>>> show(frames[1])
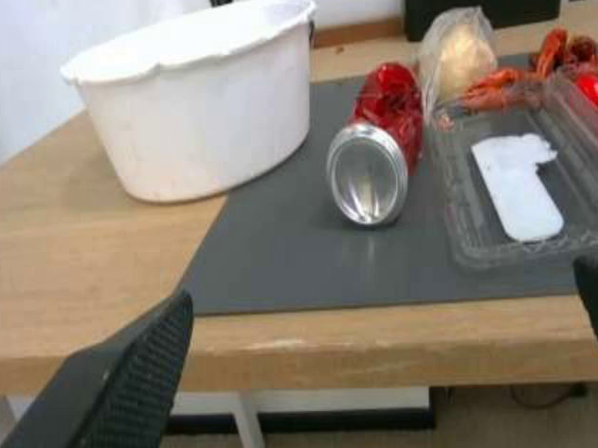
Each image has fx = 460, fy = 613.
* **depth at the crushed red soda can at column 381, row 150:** 0.29 metres
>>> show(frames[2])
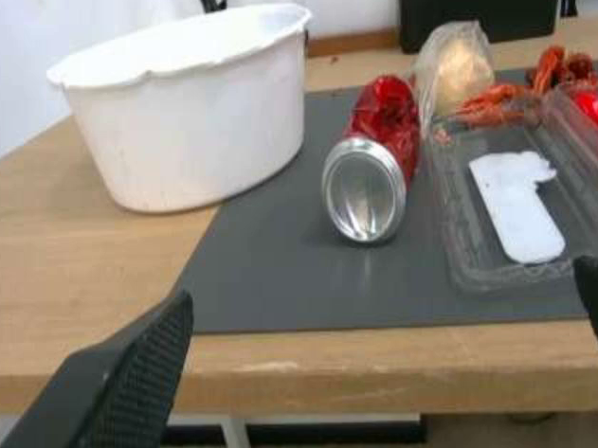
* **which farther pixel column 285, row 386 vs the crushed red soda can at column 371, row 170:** the crushed red soda can at column 371, row 170
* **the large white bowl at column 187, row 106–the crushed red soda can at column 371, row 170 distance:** 0.15 metres
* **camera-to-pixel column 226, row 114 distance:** 0.37 metres
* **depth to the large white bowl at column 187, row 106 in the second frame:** 0.36 metres
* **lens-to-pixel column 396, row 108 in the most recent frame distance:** 0.38 metres
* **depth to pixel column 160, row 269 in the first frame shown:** 0.34 metres
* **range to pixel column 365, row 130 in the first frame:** 0.30 metres
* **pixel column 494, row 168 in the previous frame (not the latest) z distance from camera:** 0.34 metres
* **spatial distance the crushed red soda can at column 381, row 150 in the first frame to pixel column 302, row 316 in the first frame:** 0.09 metres
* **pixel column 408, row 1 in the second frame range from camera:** 0.69 metres
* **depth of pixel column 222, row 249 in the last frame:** 0.34 metres
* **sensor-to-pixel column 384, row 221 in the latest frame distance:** 0.30 metres
